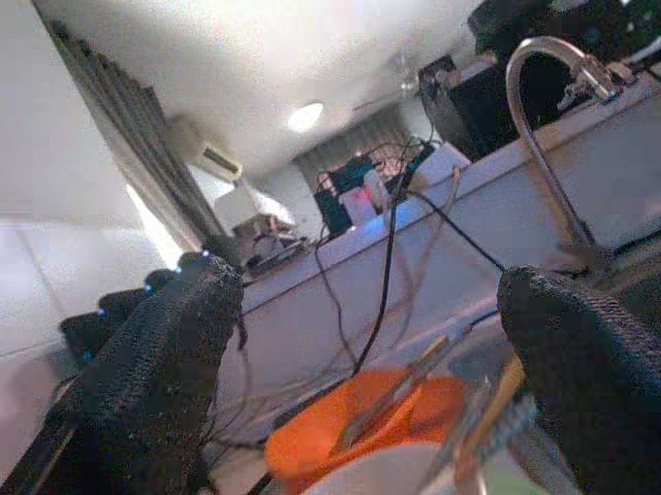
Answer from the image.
Q: Distance between the curved metal faucet seen at column 517, row 104 and the surface at column 340, row 369 please
Use m. Just the number.
A: 0.457
Q: Are the camera and the curved metal faucet seen at column 517, row 104 separated by more than 0.34 m?
A: Yes
Q: How far does the surface at column 628, row 392 lie from the point of view of this shot in m? Just the number.
A: 0.061
Q: What's the depth of the surface at column 340, row 369 in this frame in m? Just the number.
A: 0.643
Q: Please report the distance between the lens and the surface at column 159, row 398. Use m. Just the number.
A: 0.066
Q: Estimate the real-world distance between the surface at column 467, row 64 and the surface at column 628, row 392. Use m. Just the number.
A: 0.812
